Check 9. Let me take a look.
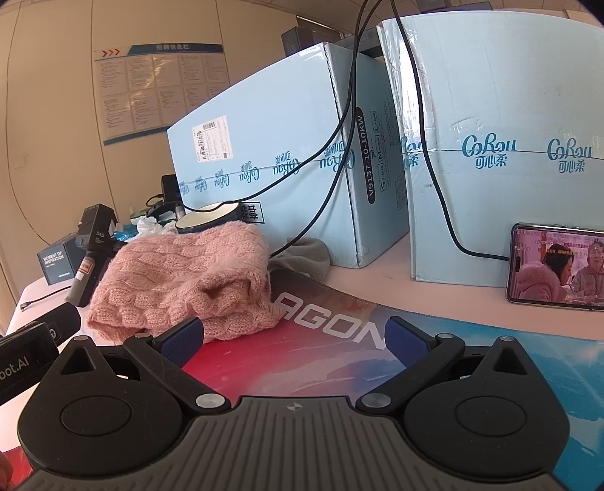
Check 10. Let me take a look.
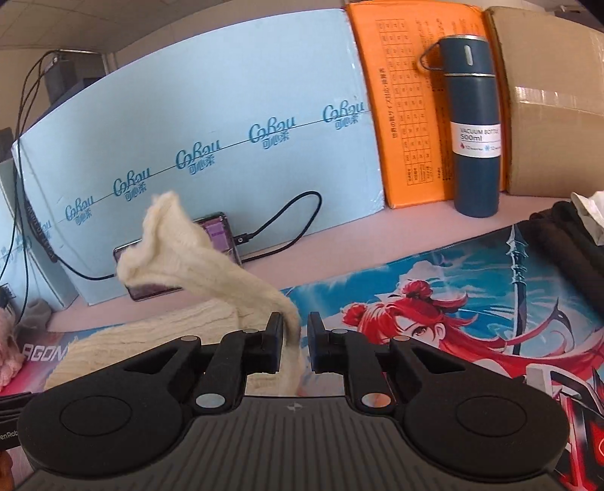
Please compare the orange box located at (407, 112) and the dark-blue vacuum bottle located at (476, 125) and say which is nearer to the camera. dark-blue vacuum bottle
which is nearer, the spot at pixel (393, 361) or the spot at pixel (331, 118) spot at pixel (393, 361)
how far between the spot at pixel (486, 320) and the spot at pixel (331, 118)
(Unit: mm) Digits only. 267
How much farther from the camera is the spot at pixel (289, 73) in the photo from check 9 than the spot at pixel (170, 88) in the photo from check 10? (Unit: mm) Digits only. 47
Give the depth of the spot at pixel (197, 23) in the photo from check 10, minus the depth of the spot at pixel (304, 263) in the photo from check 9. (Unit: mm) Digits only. 2401
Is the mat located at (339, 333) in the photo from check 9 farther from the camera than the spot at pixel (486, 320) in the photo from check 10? Yes.
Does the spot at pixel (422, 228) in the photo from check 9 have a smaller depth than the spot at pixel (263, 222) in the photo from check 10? Yes.
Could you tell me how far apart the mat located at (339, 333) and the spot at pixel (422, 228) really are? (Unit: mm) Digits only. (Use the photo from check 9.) 133
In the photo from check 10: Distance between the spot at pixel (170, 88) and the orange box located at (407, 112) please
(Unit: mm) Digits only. 287
